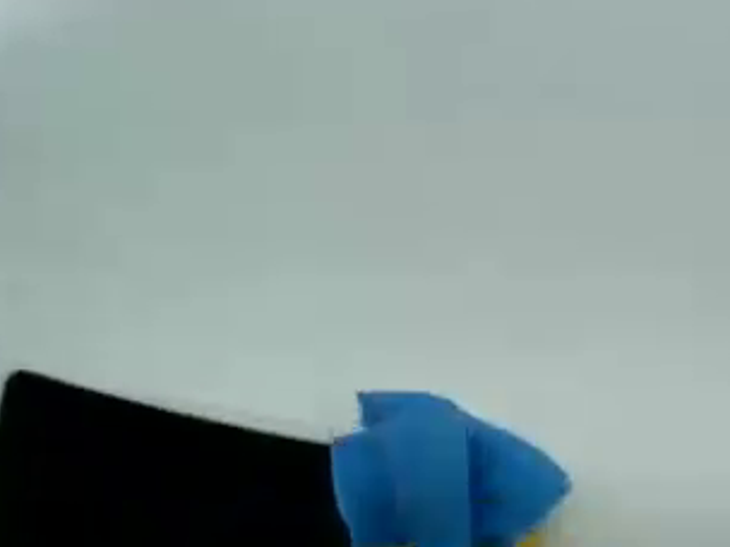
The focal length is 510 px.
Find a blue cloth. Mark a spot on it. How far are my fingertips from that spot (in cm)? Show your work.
Where the fingertips would meet: at (462, 527), depth ~ 12.8 cm
Blue cloth: at (431, 478), depth ~ 11.0 cm
Forward = object depth - fingertip depth = 11.0 - 12.8 = -1.8 cm
Right of the fingertips ~ -0.9 cm
Down from the fingertips ~ -2.0 cm
Total distance = sqrt(forward**2 + right**2 + down**2) = sqrt((-1.8)**2 + (-0.9)**2 + (-2.0)**2) = 2.8 cm
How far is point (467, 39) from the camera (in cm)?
19.8
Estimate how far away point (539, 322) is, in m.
0.154
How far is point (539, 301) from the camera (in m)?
0.156
